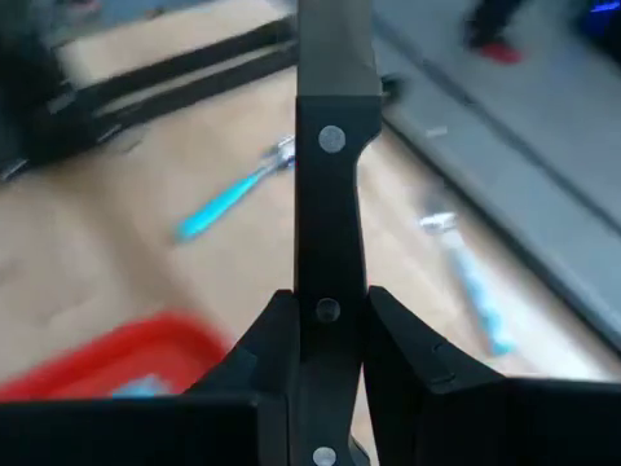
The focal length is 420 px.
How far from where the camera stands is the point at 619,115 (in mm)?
2151

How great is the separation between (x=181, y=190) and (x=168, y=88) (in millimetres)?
163

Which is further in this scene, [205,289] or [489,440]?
[205,289]

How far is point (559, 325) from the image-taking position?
18.35 inches

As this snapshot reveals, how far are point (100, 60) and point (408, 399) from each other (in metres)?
0.63

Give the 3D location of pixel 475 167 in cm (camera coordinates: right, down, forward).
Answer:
(69.2, -27.5, 180.6)

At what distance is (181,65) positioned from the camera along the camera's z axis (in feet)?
1.84

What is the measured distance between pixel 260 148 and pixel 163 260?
0.626ft

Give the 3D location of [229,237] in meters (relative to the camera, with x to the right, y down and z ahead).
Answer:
(-0.088, 0.005, 0.453)

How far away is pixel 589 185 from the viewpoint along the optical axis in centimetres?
186.1

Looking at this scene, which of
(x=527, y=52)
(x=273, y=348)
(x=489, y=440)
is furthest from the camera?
(x=527, y=52)

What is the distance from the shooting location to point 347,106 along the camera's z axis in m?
0.10

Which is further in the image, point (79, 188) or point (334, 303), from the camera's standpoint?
point (79, 188)

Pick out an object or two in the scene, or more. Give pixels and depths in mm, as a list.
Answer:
- black-handled knife (325, 168): 99 mm

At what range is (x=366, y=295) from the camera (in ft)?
0.32

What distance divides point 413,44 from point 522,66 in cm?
58.3

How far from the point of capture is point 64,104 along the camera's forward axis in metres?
0.44

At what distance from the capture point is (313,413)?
10.2 centimetres
